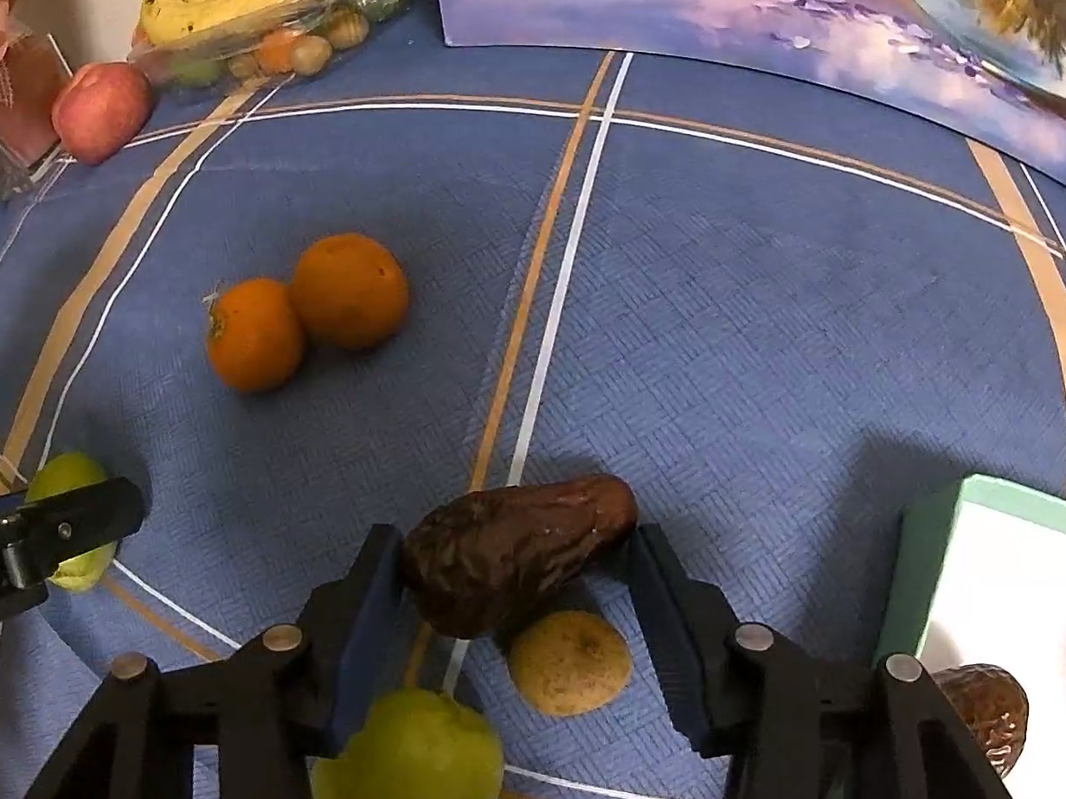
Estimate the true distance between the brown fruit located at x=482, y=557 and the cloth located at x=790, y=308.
roughly 11.5 centimetres
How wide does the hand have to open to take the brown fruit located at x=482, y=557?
roughly 2.6 centimetres
